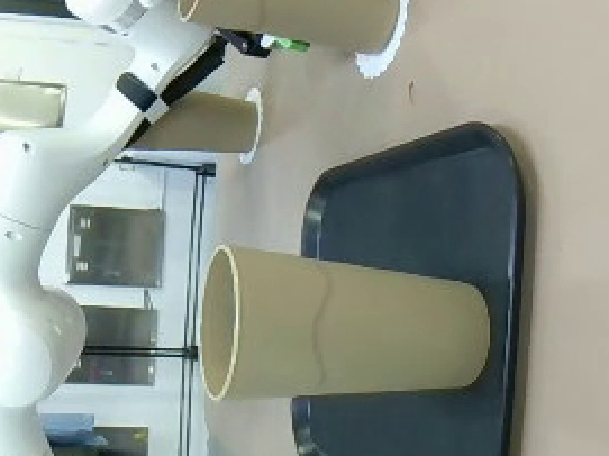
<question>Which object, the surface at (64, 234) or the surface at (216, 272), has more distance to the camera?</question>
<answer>Checking the surface at (64, 234) against the surface at (216, 272), the farther from the camera turns out to be the surface at (64, 234).</answer>
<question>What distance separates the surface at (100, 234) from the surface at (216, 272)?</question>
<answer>Taking depth into account, the surface at (100, 234) and the surface at (216, 272) are 3.79 metres apart.</answer>
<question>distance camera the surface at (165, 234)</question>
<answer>The distance from the camera to the surface at (165, 234) comes out to 4.23 metres.</answer>
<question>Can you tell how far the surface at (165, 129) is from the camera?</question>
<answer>The depth of the surface at (165, 129) is 0.94 metres.</answer>
